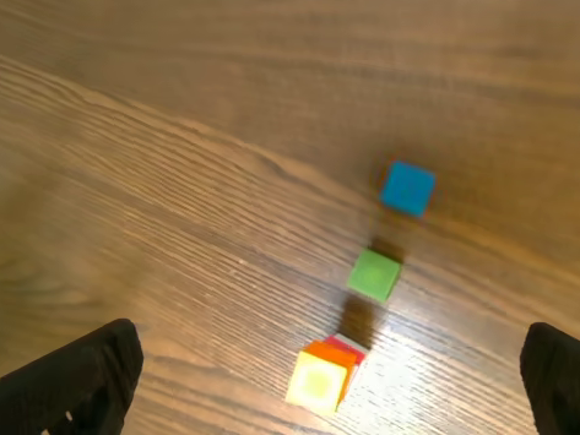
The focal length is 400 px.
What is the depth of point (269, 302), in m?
0.29
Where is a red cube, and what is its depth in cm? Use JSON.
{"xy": [352, 349], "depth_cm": 24.2}
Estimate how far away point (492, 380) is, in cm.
25.2
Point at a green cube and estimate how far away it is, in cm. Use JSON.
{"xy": [374, 275], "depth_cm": 25.1}
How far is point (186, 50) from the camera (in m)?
0.33
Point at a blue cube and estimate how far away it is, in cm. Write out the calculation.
Position in the image: (407, 188)
Endpoints: (383, 180), (430, 197)
Apparent size = √((430 - 383)² + (197 - 180)²) = 50 px
True size ≈ 3.2 cm
Depth = focal length × true size / apparent size = 400 × 3.2 / 50 = 25.6 cm
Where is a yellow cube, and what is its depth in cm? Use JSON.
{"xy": [316, 379], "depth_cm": 20.6}
